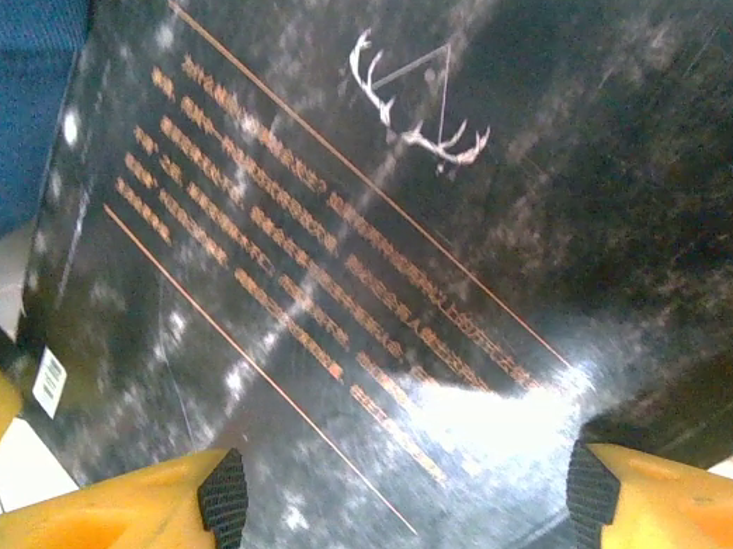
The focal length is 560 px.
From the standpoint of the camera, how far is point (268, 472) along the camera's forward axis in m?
0.141

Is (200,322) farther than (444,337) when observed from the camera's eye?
Yes

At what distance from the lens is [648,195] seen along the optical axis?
83 mm

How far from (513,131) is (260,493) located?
110 millimetres

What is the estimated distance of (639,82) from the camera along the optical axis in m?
0.080

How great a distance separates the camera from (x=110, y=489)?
7.7 cm

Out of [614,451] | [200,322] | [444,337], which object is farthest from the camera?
[200,322]

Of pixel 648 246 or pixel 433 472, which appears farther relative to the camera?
pixel 433 472

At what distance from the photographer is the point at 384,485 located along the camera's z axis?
12.4cm

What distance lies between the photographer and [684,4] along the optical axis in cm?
7.5

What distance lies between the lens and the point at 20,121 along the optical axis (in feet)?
0.419

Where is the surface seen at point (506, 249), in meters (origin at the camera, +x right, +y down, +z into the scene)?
(0.024, -0.004, 0.095)

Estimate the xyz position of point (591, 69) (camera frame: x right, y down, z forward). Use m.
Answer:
(0.034, -0.031, 0.082)

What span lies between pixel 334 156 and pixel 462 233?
0.028 m

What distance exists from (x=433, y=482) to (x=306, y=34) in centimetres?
9.2

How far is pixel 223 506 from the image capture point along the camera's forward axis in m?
0.086

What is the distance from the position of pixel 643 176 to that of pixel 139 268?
11.5 centimetres

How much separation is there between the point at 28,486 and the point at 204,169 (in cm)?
20.3

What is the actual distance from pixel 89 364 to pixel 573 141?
0.146 m

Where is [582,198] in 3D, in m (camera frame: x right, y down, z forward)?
(0.035, -0.012, 0.088)

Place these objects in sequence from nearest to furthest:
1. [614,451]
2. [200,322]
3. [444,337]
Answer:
[614,451]
[444,337]
[200,322]

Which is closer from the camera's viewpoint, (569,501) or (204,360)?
(569,501)

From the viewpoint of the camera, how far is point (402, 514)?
0.406ft
